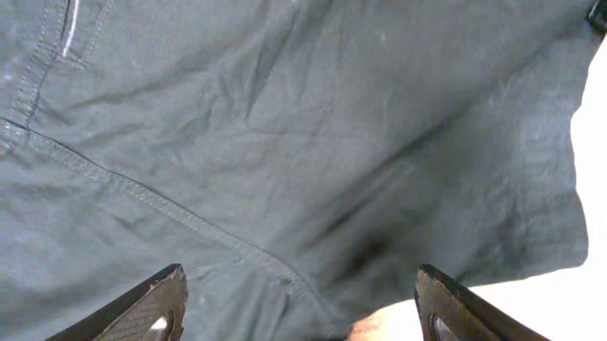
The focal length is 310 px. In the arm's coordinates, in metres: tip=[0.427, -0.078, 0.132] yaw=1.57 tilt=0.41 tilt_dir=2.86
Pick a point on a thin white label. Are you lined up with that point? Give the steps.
Thin white label: pixel (72, 25)
Where the gripper would land: (280, 203)
Error right in the image ≈ -0.141 m
Error up in the image ≈ 0.125 m
Image right, in the arm's axes = (cos(yaw), sin(yaw)) = (cos(1.57), sin(1.57)) = (0.001, 1.000)
Image up, in the arm's axes = (-sin(yaw), cos(yaw)) = (-1.000, 0.001)
Move = error right × image right + error up × image up = -0.141 × (0.001, 1.000) + 0.125 × (-1.000, 0.001) = (-0.125, -0.141) m
New position = tip + move = (0.427, -0.078) + (-0.125, -0.141) = (0.302, -0.219) m
Length of the move = √((-0.125)² + (-0.141)²) = 0.188 m
Lined up (within 0.02 m)? 0.188 ≥ 0.02, so no
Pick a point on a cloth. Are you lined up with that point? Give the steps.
Cloth: pixel (284, 142)
Where the gripper would land: (280, 203)
Error right in the image ≈ 0.002 m
Error up in the image ≈ 0.047 m
Image right, in the arm's axes = (cos(yaw), sin(yaw)) = (cos(1.57), sin(1.57)) = (0.001, 1.000)
Image up, in the arm's axes = (-sin(yaw), cos(yaw)) = (-1.000, 0.001)
Move = error right × image right + error up × image up = 0.002 × (0.001, 1.000) + 0.047 × (-1.000, 0.001) = (-0.047, 0.002) m
New position = tip + move = (0.427, -0.078) + (-0.047, 0.002) = (0.380, -0.076) m
Length of the move = √((-0.047)² + 0.002²) = 0.047 m
Lined up (within 0.02 m)? 0.047 ≥ 0.02, so no
